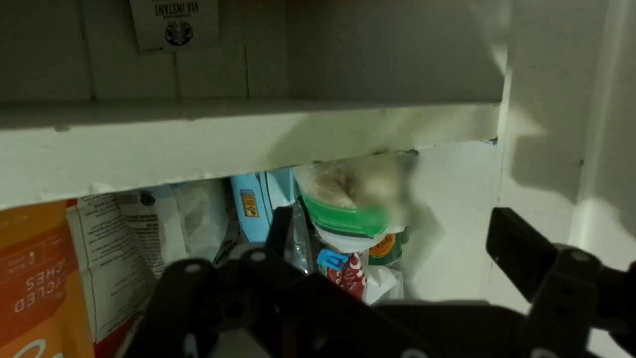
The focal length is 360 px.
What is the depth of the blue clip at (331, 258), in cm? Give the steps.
Physical size: about 1.7 cm
Edges: (318, 254), (344, 263)
Size in pixels = sqrt((344 - 318)^2 + (263 - 254)^2) = 28 px
Distance from the camera = focal length * physical size / size in pixels = 360 * 1.7 / 28 = 21.9 cm
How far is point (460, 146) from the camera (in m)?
0.27
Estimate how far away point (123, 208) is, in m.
0.23
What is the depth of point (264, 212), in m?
0.24
